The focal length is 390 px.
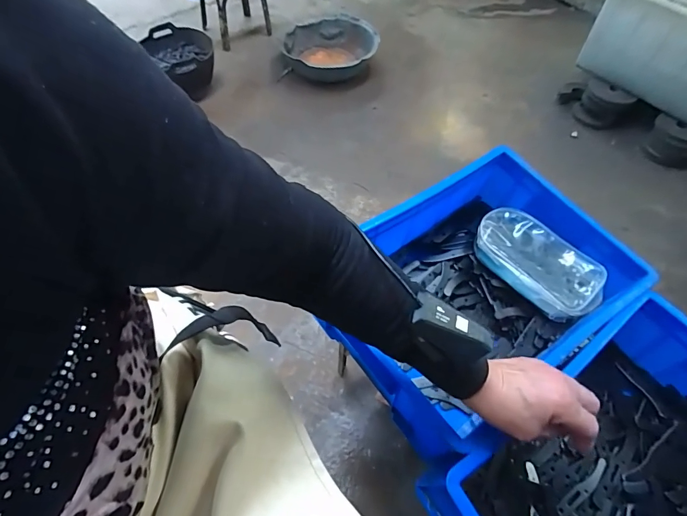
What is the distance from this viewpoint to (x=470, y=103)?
1.98 metres

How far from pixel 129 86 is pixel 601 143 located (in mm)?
2105

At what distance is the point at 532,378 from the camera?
1.198 feet

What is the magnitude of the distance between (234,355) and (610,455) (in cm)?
51.6

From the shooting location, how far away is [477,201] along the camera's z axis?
0.73 meters

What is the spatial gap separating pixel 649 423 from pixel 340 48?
208.7 centimetres

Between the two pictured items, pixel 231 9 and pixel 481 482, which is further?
pixel 231 9

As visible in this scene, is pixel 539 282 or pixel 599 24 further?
pixel 599 24

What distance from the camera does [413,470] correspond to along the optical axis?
104.7 centimetres

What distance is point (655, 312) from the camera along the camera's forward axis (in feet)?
1.78

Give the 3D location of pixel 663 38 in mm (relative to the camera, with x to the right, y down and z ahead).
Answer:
(1294, -887, 1575)

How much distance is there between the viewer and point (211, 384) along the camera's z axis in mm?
314

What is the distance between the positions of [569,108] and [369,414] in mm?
1762

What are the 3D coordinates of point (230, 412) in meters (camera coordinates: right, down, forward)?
(-0.090, 0.123, 0.309)

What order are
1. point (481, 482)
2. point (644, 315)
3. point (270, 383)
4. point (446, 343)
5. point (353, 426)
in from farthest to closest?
1. point (353, 426)
2. point (644, 315)
3. point (481, 482)
4. point (270, 383)
5. point (446, 343)

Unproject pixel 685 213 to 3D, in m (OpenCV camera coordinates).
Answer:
(1.365, -0.176, 1.556)

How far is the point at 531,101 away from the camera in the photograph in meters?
1.97

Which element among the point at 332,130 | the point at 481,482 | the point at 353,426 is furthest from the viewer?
the point at 332,130

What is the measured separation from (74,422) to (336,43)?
2.29 m

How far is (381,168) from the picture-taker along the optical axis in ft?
5.14

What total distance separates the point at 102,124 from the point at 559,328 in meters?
0.63

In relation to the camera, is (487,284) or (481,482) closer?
(481,482)

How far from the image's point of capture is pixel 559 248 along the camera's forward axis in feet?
2.04
